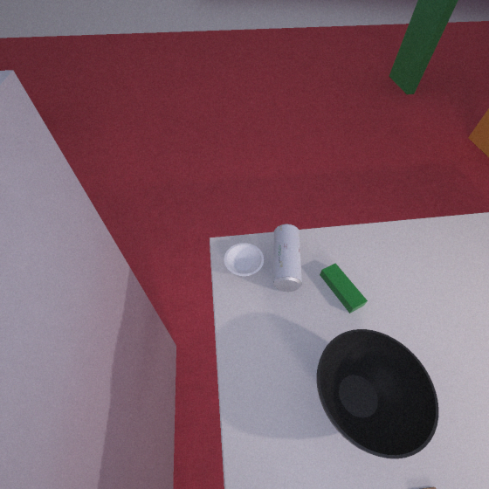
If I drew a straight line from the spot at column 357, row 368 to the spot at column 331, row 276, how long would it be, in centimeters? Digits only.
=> 16.5
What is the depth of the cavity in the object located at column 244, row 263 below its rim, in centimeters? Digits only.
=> 1.8
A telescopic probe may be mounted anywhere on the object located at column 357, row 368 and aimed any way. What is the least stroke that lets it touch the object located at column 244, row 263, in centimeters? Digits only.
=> 18.8
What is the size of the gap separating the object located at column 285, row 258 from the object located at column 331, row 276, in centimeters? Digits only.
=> 4.2
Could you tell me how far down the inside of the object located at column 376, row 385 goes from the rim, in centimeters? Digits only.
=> 7.3
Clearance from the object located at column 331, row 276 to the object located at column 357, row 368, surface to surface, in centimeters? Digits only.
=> 7.1
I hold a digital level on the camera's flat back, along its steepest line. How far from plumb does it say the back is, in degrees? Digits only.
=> 53
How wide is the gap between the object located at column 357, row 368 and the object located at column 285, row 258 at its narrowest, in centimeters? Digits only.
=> 11.8
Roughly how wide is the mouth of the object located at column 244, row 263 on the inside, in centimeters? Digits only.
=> 7.0
